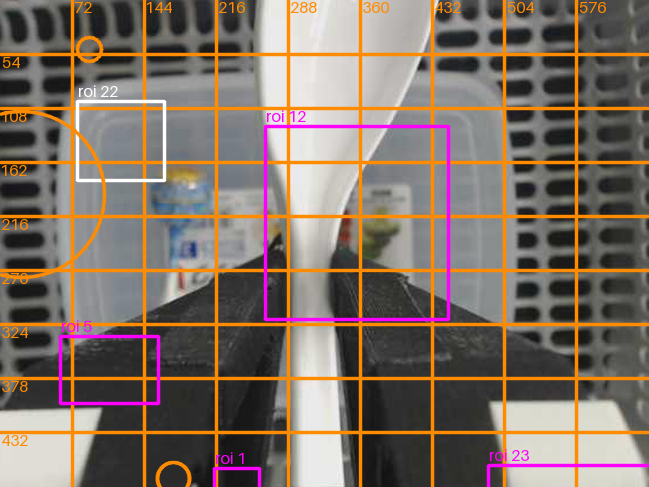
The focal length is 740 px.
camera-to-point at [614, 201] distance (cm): 43.0
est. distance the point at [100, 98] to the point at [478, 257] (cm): 19.0
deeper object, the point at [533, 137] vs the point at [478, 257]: point at [533, 137]
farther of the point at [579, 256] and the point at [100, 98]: point at [579, 256]
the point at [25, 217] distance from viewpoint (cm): 43.3
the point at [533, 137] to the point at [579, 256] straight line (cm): 7.5
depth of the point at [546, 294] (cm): 43.3
